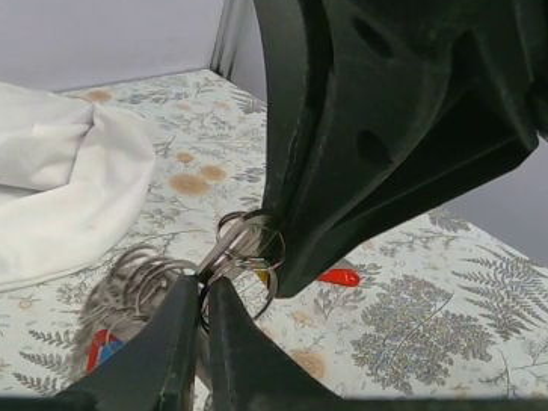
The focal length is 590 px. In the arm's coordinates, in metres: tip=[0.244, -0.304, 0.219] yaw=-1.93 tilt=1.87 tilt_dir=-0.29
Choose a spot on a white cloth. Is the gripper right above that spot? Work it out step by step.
White cloth: pixel (33, 174)
Where the gripper would land: (201, 289)
Offset right in the picture ≈ -0.115 m
Offset up in the picture ≈ 0.335 m
Picture right, in the arm's axes = (cos(yaw), sin(yaw)) = (cos(-1.93), sin(-1.93)) = (-0.352, -0.936)
Picture up, in the arm's axes = (-sin(yaw), cos(yaw)) = (0.936, -0.352)
Move = offset right * picture right + offset up * picture up = -0.115 * (-0.352, -0.936) + 0.335 * (0.936, -0.352) = (0.354, -0.010) m
Goal = tip + move = (0.244, -0.304) + (0.354, -0.010) = (0.598, -0.314) m
Distance to move = sqrt(0.354^2 + (-0.010)^2) = 0.354 m
Lined up (within 0.02 m)? 0.354 >= 0.02, so no
